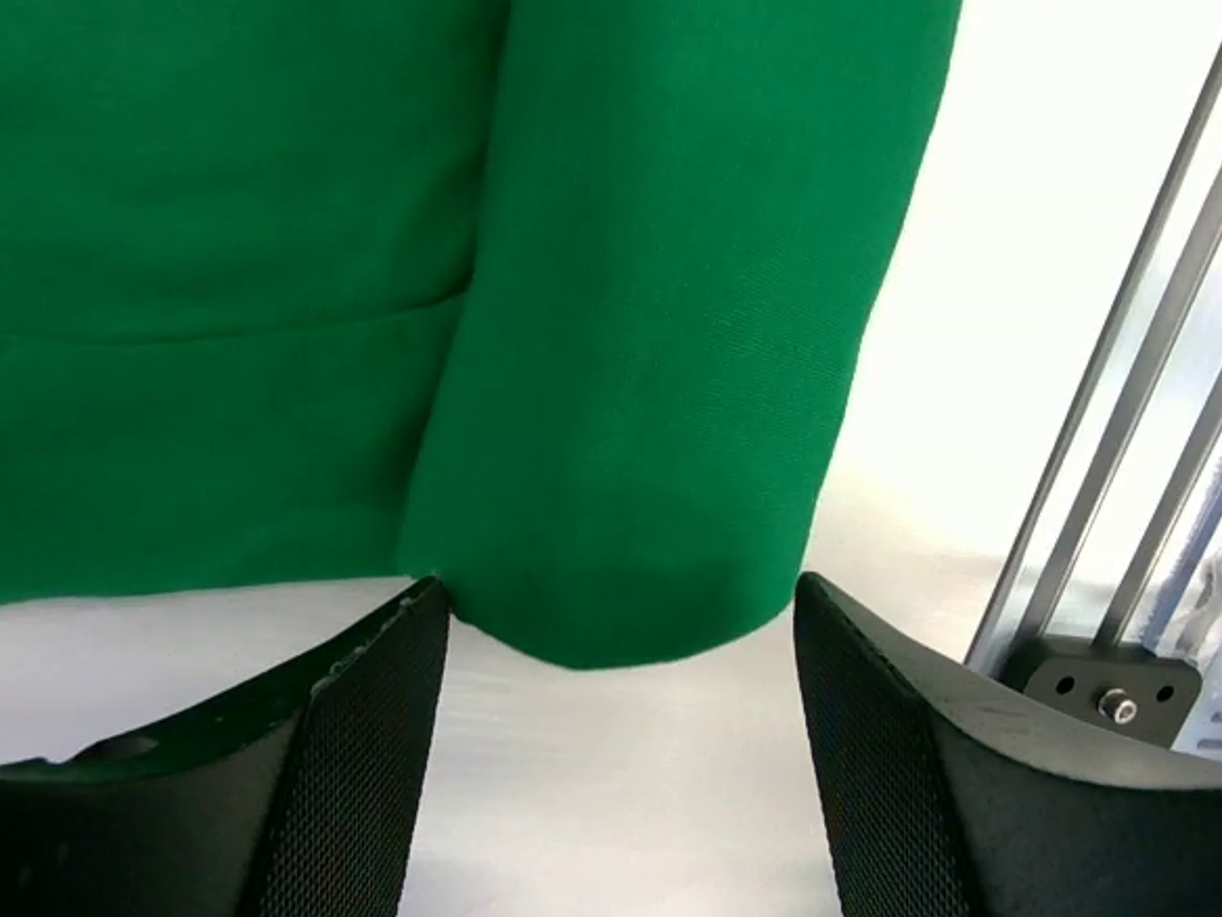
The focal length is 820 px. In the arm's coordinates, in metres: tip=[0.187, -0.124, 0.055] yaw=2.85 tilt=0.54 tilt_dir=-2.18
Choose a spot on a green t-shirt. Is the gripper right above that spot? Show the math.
Green t-shirt: pixel (469, 371)
Spot straight below the gripper: (613, 593)
Offset right in the picture ~ -0.023 m
Offset up in the picture ~ 0.038 m
Picture right, in the arm's axes = (cos(yaw), sin(yaw)) = (cos(2.85), sin(2.85)) = (-0.958, 0.287)
Picture up, in the arm's axes = (-sin(yaw), cos(yaw)) = (-0.287, -0.958)
Move = offset right * picture right + offset up * picture up = -0.023 * (-0.958, 0.287) + 0.038 * (-0.287, -0.958) = (0.011, -0.043) m
Target = tip + move = (0.187, -0.124) + (0.011, -0.043) = (0.198, -0.167) m
Distance to move = sqrt(0.011**2 + (-0.043)**2) = 0.044 m
Lined up (within 0.02 m)? 0.044 >= 0.02, so no
